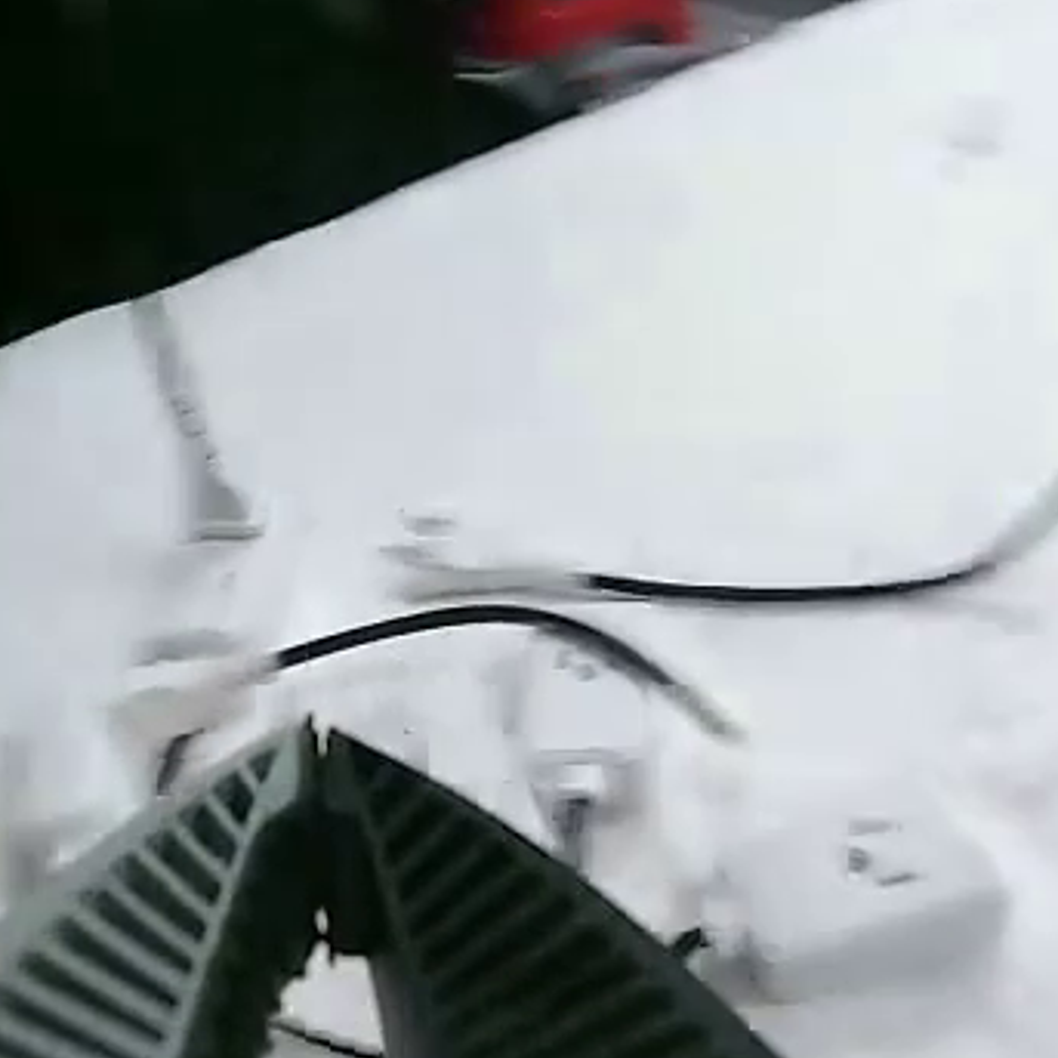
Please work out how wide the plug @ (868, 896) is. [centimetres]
4.7 centimetres
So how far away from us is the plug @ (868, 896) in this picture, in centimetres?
26.2 centimetres
